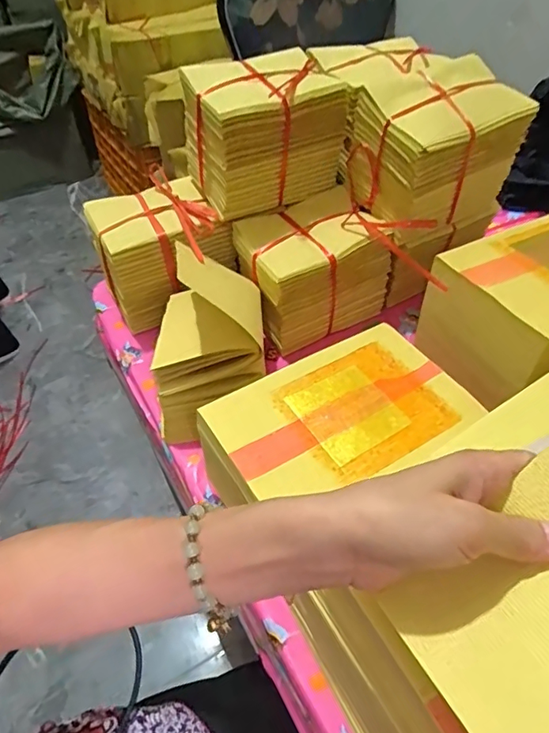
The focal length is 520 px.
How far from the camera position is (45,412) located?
1.541m

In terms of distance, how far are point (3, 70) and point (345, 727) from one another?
8.338 ft

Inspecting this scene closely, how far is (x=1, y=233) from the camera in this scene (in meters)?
2.165

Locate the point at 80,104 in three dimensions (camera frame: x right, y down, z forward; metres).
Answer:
(-0.767, -1.033, 2.035)

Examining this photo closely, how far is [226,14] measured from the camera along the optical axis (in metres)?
1.156

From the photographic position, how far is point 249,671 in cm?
64.2

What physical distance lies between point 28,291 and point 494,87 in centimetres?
170.9

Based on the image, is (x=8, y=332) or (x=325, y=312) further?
(x=8, y=332)

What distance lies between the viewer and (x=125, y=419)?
4.847 ft

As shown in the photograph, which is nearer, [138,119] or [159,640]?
[159,640]

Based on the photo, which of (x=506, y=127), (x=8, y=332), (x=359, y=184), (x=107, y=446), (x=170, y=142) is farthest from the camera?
(x=8, y=332)

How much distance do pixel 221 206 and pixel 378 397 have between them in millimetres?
303

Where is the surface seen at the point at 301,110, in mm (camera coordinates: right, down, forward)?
(30, -286, 576)

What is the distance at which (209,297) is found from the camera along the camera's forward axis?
0.489 metres

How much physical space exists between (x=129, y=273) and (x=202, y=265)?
0.119m

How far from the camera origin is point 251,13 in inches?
43.70

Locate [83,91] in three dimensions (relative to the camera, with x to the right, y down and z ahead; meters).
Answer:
(-0.719, -1.034, 1.939)

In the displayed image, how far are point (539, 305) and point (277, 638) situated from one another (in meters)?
0.395

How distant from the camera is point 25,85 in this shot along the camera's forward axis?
85.95 inches

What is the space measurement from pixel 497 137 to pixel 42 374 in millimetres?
1421

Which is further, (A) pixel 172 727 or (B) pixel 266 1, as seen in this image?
(B) pixel 266 1

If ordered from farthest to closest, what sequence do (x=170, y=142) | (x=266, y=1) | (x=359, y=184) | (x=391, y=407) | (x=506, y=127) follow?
(x=170, y=142) > (x=266, y=1) > (x=359, y=184) > (x=506, y=127) > (x=391, y=407)

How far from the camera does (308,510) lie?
0.247 meters
